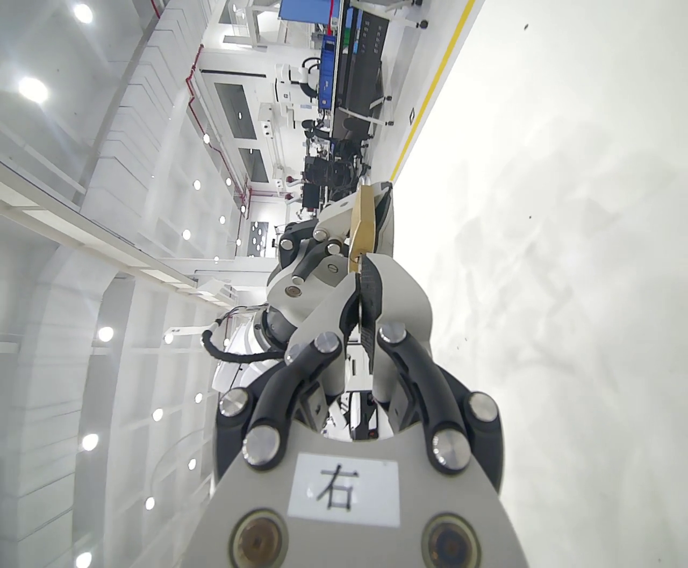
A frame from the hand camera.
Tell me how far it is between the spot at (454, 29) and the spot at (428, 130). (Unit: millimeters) 1928 mm
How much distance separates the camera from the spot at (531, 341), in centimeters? 21.2 cm
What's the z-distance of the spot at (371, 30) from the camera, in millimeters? 2202 mm
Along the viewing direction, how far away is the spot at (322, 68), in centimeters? 245.3 cm
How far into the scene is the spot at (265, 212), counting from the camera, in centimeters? 676.6 cm
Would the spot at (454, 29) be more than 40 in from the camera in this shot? yep
